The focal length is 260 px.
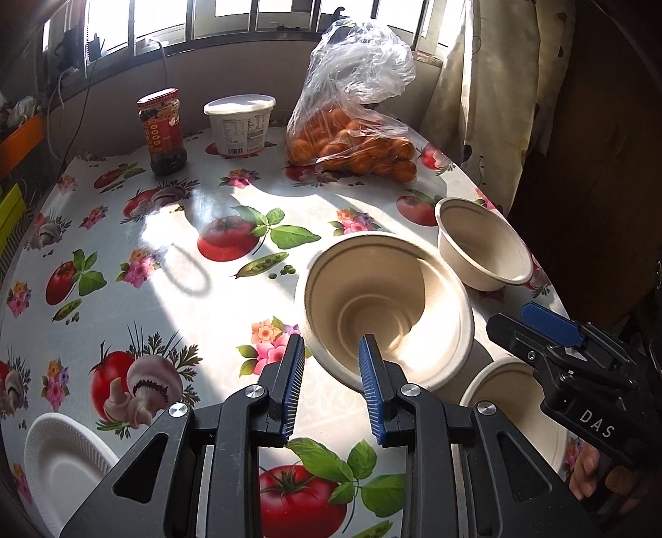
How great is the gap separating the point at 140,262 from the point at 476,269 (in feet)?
1.10

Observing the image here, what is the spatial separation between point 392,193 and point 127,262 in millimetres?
351

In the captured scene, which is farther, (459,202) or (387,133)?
(387,133)

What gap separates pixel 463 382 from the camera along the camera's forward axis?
186 millimetres

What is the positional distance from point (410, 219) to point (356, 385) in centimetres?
23.7

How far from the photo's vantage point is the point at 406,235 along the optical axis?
0.943ft

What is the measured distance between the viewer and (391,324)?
0.21 metres

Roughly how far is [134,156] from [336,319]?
526 mm

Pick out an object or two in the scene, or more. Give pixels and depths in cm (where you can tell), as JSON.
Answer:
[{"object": "white paper plate", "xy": [62, 468]}, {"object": "curtain", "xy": [497, 104], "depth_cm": 34.5}, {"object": "red-lidded jar", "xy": [163, 133], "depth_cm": 26.7}, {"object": "white tub", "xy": [240, 124], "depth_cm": 31.4}]

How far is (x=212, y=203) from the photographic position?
28.3cm

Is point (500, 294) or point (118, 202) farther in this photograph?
point (118, 202)

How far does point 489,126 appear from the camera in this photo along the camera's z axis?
0.38 metres

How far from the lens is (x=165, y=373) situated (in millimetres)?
160

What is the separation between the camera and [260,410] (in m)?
0.07

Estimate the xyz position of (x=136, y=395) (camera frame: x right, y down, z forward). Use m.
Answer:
(-0.154, 0.093, 0.143)

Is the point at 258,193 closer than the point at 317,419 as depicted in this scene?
No

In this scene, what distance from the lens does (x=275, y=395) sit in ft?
0.26

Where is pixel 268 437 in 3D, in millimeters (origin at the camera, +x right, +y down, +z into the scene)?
(-19, 50, 66)
